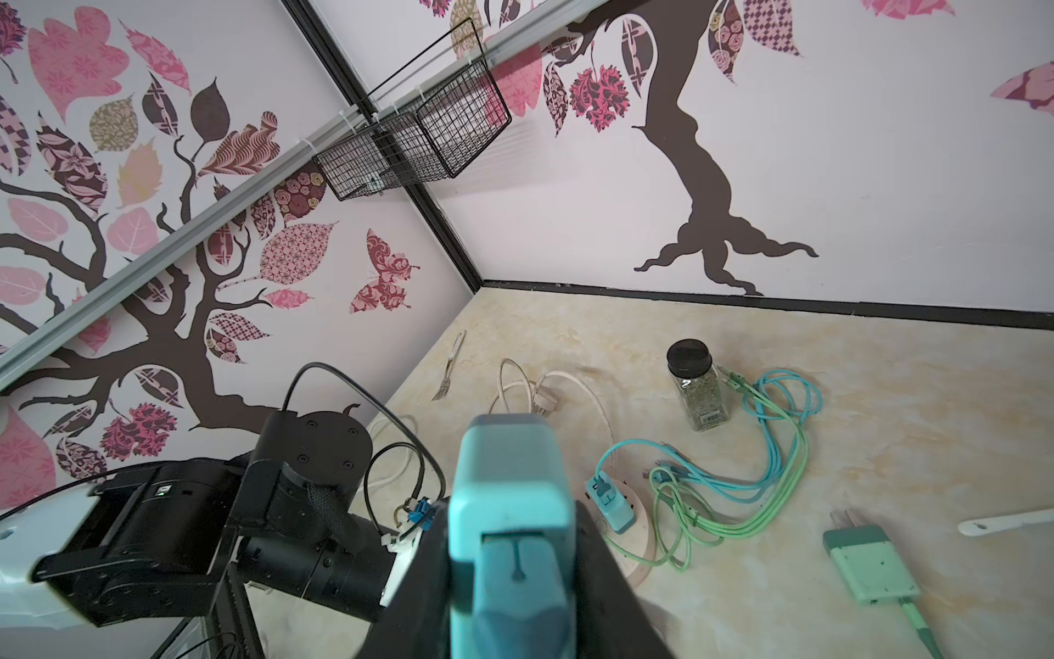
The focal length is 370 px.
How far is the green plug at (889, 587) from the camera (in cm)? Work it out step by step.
Real size: about 4.0 cm
Edge pixels: (862, 605), (910, 575)
Apparent size = sqrt((910 - 862)^2 + (605 - 575)^2) = 57 px
Depth = focal length * real size / apparent size = 370 * 4.0 / 57 = 26.0 cm
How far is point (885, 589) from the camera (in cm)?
27.2
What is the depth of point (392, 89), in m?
0.694
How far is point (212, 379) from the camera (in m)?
0.645
